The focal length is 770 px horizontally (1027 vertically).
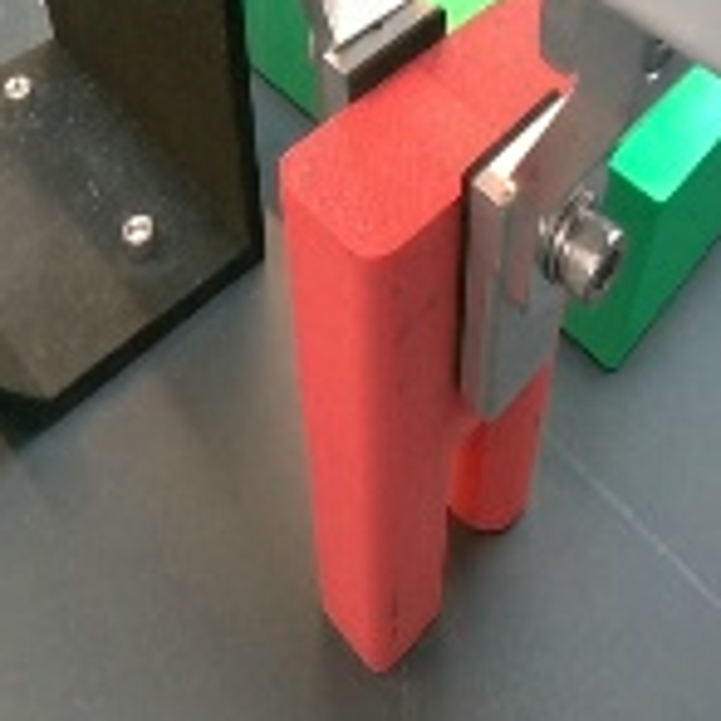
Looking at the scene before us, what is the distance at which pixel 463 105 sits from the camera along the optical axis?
13.1cm

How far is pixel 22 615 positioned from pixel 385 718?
0.302 ft

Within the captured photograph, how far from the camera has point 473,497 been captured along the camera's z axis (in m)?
0.196

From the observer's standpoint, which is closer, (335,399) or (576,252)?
(576,252)

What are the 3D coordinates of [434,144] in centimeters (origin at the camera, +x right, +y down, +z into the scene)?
(1.2, -2.6, 12.6)

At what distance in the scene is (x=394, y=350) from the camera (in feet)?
0.414

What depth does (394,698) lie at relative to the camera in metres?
0.179

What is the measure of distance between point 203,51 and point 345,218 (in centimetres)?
11.9

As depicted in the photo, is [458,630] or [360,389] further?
[458,630]

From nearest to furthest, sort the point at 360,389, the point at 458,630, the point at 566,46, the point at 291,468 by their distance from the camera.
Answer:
the point at 566,46 < the point at 360,389 < the point at 458,630 < the point at 291,468

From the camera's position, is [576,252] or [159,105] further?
[159,105]

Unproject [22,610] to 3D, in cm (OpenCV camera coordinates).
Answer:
(-8.4, 4.7, 19.1)

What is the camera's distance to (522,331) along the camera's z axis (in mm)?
141

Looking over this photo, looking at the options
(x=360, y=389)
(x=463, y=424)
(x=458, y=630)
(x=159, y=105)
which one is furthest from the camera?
(x=159, y=105)

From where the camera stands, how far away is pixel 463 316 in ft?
0.446

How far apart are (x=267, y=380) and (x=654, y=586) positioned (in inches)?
4.62

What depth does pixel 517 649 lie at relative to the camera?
0.185 m

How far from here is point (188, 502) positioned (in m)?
0.207

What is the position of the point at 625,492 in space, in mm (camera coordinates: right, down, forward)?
(74, 28, 209)

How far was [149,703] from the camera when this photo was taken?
0.587 feet

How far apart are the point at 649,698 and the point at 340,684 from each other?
0.076 metres

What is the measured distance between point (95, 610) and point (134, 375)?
0.192 ft

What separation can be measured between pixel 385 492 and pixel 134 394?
111 millimetres
